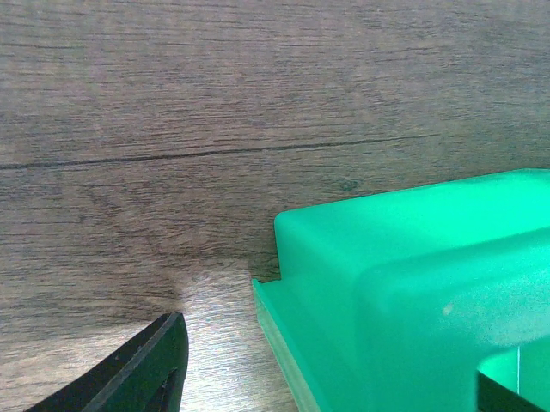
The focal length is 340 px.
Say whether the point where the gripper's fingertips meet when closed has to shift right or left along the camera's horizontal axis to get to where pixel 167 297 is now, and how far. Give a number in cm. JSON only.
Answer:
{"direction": "left", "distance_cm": 3.4}

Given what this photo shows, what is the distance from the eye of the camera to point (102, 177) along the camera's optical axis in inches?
3.62

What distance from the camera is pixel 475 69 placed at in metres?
0.118

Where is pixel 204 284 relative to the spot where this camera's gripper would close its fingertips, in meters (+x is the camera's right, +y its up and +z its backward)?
(-0.024, 0.011, -0.009)

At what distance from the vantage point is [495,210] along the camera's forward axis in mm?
78

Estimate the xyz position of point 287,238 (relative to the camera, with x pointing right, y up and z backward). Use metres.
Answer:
(0.002, -0.008, -0.094)

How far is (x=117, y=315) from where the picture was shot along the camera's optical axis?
99mm

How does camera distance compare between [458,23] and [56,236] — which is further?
[458,23]

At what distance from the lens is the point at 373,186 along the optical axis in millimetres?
115

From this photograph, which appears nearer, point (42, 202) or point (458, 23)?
point (42, 202)

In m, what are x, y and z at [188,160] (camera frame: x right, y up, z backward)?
(-0.026, 0.014, -0.097)

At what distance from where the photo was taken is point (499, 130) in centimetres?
12.5

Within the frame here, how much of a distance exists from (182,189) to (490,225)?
0.078 m

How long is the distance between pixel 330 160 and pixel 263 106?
27 mm

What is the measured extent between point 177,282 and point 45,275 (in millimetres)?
36

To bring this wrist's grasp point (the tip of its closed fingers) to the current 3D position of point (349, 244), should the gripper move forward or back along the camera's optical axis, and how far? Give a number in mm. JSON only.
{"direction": "back", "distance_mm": 26}

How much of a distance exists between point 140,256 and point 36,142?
1.58 inches

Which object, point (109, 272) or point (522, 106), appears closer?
point (109, 272)

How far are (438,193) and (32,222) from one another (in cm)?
11.7

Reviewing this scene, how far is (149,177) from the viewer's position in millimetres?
95

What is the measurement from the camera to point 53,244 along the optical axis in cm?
9.2

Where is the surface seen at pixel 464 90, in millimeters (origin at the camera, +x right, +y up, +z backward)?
(66, 42, -118)

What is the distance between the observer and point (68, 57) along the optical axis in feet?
0.280

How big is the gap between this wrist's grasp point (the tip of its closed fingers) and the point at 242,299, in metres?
0.019

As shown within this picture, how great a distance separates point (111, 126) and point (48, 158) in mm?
18
